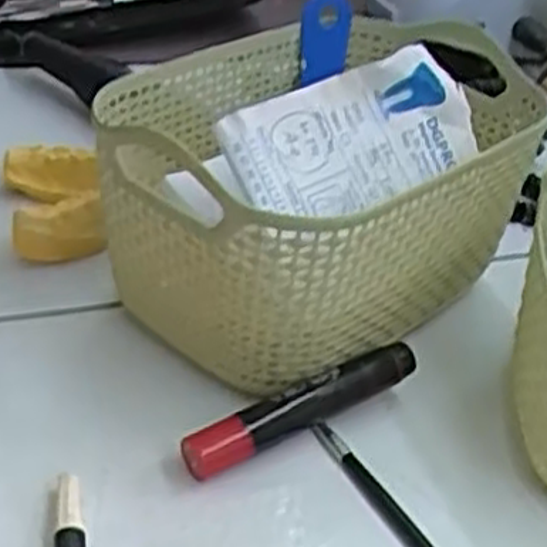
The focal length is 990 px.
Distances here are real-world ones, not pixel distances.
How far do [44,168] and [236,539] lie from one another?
8.30 inches

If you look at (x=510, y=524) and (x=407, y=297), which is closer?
(x=510, y=524)

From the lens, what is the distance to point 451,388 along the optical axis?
0.374 metres

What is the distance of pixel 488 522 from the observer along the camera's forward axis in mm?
323

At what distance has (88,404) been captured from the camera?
0.350 m

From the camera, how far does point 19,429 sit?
0.334 metres

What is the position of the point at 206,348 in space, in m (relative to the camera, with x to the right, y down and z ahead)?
(-0.023, 0.026, 0.348)

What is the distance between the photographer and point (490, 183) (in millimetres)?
370

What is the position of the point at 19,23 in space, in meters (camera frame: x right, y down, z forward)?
(-0.145, -0.142, 0.577)

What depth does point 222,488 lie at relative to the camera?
1.062 feet

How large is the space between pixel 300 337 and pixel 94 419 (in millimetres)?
77

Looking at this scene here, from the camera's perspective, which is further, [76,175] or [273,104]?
[76,175]

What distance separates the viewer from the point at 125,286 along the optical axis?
37.2cm

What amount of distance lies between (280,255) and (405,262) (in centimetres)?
5.7

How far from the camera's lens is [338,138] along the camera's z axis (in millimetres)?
363

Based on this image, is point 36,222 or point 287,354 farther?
point 36,222

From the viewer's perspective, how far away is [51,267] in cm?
41.0

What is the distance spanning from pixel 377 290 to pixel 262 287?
0.149 feet

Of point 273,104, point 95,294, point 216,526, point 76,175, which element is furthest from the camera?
point 76,175

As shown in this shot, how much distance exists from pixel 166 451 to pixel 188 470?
14 mm

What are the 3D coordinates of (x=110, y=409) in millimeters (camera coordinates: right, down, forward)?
(-57, 48, 347)

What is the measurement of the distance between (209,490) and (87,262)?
133mm

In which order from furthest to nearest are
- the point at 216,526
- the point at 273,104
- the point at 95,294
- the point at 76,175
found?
1. the point at 76,175
2. the point at 95,294
3. the point at 273,104
4. the point at 216,526
